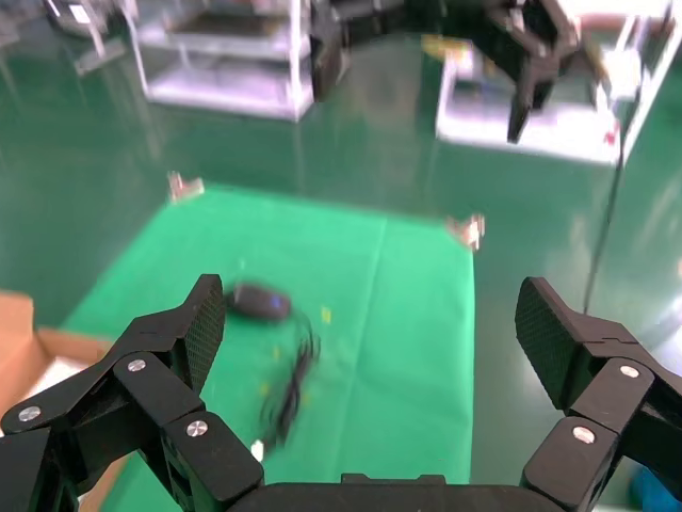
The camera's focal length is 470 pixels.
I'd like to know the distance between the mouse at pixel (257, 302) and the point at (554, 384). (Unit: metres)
0.556 m.
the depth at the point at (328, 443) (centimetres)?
53.6 cm.
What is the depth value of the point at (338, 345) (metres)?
0.635 m.
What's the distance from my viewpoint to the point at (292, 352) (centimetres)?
62.4 cm.
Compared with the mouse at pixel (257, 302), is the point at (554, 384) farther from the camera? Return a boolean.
False
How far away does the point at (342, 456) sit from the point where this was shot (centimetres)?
52.6 cm.
